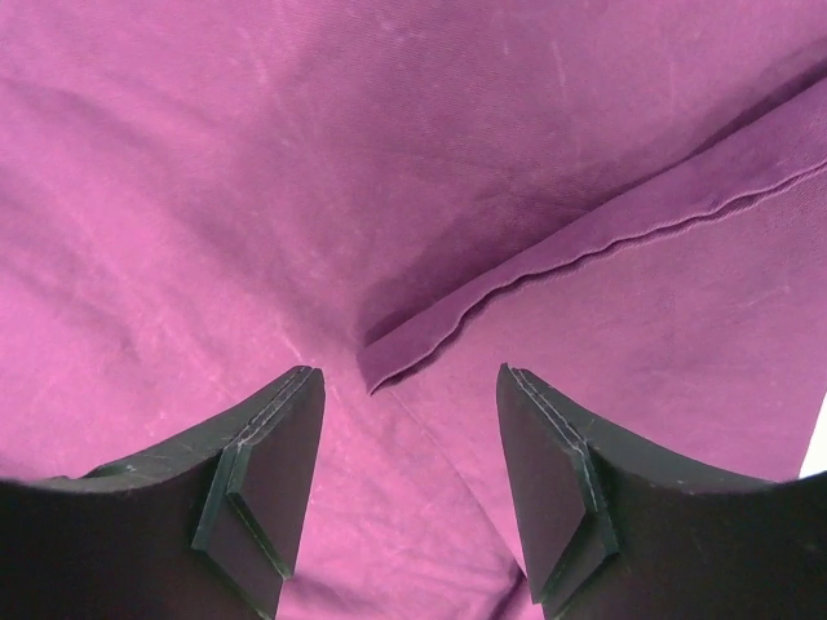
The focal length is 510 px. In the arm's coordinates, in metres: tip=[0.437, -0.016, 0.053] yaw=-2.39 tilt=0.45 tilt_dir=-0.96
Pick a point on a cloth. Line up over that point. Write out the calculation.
Cloth: at (251, 186)
Where the gripper would land: (394, 309)
Error right in the picture ~ -0.048 m
Error up in the picture ~ 0.046 m
Picture right, in the arm's axes = (cos(yaw), sin(yaw)) = (cos(-2.39), sin(-2.39)) = (-0.731, -0.683)
Picture up, in the arm's axes = (-sin(yaw), cos(yaw)) = (0.683, -0.731)
Move = error right * picture right + error up * picture up = -0.048 * (-0.731, -0.683) + 0.046 * (0.683, -0.731) = (0.067, -0.001) m
New position = tip + move = (0.437, -0.016) + (0.067, -0.001) = (0.504, -0.017) m
Distance to move = sqrt(0.067**2 + (-0.001)**2) = 0.067 m
Lined up before the move (within 0.02 m)? 0.067 >= 0.02, so no
